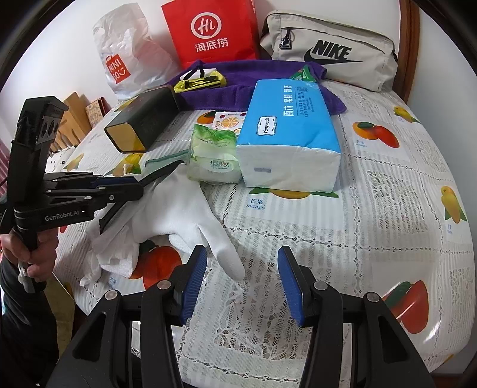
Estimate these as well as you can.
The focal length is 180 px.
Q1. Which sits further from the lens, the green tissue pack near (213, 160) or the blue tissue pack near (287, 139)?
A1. The green tissue pack

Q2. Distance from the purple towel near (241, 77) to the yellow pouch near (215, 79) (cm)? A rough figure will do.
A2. Approx. 9 centimetres

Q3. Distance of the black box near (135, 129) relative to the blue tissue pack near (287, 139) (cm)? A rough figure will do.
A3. Approx. 21 centimetres

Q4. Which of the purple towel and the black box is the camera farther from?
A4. The purple towel

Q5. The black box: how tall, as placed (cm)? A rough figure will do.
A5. Approx. 6 centimetres

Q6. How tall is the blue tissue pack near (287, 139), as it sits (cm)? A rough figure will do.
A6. Approx. 6 centimetres

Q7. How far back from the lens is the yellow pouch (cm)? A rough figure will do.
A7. Approx. 30 centimetres

